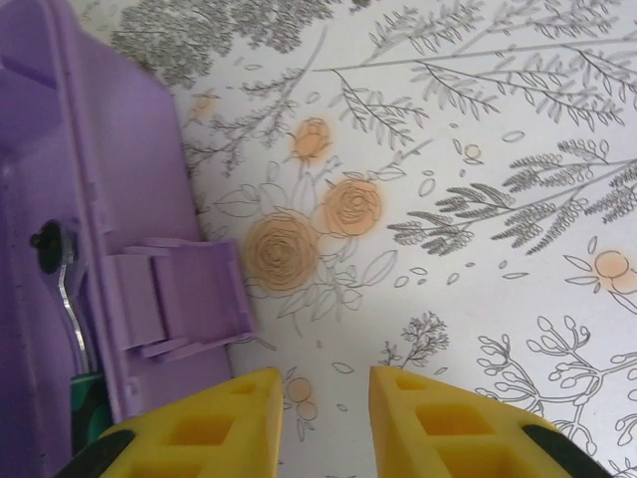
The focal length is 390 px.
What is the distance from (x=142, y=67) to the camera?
0.22m

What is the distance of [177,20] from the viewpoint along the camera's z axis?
217 millimetres

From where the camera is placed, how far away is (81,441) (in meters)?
0.20

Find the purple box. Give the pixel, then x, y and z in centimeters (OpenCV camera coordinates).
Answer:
(90, 149), at (-8.2, -3.2, 13.7)

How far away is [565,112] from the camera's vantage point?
15.2cm

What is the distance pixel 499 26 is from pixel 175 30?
0.17 metres

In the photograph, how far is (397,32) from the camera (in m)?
0.18

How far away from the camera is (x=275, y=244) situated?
189 millimetres

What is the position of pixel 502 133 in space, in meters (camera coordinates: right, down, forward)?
(0.075, -0.043, 0.159)

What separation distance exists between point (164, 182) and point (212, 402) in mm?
133

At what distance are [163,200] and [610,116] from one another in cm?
18.6

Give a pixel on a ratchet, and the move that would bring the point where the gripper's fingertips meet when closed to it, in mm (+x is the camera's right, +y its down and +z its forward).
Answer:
(62,289), offset (-145, -8, 120)

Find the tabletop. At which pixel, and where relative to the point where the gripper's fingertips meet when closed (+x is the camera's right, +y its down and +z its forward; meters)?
[478, 199], offset (0.064, -0.052, 0.068)

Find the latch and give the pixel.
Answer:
[179,299]

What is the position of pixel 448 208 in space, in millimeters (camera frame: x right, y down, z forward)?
(54, -13, 165)

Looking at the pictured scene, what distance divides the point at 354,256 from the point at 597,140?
10.6 cm

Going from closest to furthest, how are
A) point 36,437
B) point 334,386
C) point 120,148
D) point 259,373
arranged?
point 259,373 < point 120,148 < point 334,386 < point 36,437

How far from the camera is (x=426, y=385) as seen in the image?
0.258 feet

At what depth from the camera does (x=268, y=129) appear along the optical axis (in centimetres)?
19.4

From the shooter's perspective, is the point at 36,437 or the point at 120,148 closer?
the point at 120,148
